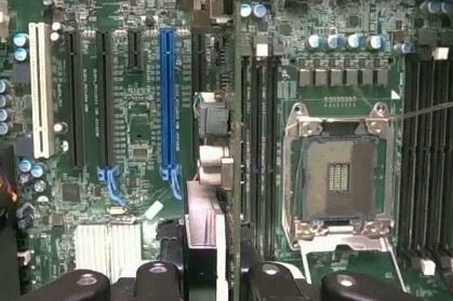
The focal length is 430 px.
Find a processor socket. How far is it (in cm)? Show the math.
Position in the image: (336, 156)
Opposite edges: (282, 175), (392, 175)
Size in pixels = 392 - 282 = 110 px
Real size: about 7.7 cm
Distance = focal length * real size / size in pixels = 430 * 7.7 / 110 = 30.1 cm
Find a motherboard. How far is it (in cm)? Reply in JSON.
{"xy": [103, 69], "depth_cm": 27.4}
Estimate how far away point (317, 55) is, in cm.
28.2
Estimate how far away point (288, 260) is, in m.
0.29
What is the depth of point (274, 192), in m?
0.29
